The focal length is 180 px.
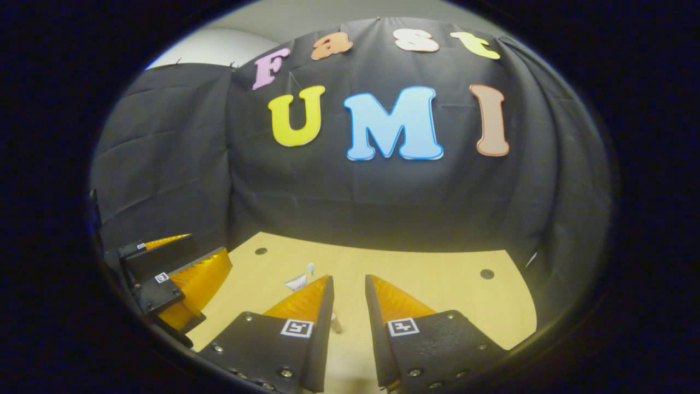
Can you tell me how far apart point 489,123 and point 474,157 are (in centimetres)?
16.0

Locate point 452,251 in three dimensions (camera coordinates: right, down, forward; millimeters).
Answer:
(426, 240, 619)

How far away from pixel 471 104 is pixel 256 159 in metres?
0.96

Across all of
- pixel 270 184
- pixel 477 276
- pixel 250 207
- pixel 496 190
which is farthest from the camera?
pixel 250 207

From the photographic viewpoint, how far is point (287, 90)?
0.59 m

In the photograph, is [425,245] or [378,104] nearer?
[378,104]

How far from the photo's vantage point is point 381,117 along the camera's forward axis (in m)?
0.53

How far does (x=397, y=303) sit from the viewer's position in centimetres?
9.1

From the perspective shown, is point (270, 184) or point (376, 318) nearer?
point (376, 318)

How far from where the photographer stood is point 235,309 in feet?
1.10

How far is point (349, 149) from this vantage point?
614 millimetres

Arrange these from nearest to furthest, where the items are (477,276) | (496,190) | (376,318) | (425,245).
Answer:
(376,318) → (477,276) → (496,190) → (425,245)

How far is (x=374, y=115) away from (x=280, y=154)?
44.4cm

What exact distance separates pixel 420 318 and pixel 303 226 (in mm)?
789

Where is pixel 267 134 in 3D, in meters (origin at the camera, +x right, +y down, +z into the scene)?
(-0.391, -0.355, 0.693)

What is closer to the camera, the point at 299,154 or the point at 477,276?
the point at 477,276

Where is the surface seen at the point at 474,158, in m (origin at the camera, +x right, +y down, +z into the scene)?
(0.420, -0.167, 0.472)

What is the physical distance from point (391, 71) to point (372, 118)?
0.23 m

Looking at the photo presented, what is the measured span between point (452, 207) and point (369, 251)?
1.201ft

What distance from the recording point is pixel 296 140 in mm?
666

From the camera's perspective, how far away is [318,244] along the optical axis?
0.71 metres

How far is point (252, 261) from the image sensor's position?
1.893ft

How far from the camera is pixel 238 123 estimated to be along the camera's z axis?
2.364 ft
